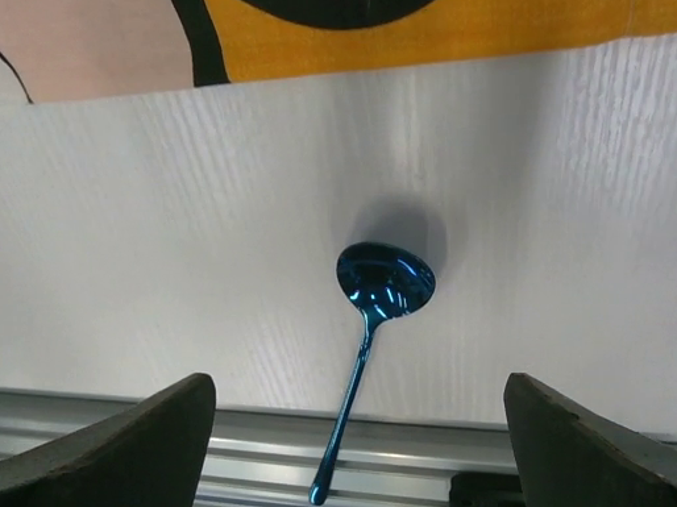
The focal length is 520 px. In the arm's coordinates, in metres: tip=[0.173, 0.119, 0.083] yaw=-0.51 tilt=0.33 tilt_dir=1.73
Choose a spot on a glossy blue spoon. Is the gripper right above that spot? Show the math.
Glossy blue spoon: pixel (385, 278)
Spot straight below the gripper: (389, 282)
Error right in the image: about -0.002 m
Error up in the image: about 0.001 m
Image right, in the arm's axes = (cos(yaw), sin(yaw)) = (cos(-0.51), sin(-0.51)) = (0.873, -0.488)
Image up, in the arm's axes = (-sin(yaw), cos(yaw)) = (0.488, 0.873)
Move = error right * image right + error up * image up = -0.002 * (0.873, -0.488) + 0.001 * (0.488, 0.873) = (-0.001, 0.002) m
New position = tip + move = (0.173, 0.119) + (-0.001, 0.002) = (0.172, 0.121) m
Distance to move = sqrt((-0.001)^2 + 0.002^2) = 0.002 m
Lined up (within 0.02 m)? 0.002 < 0.02, so yes
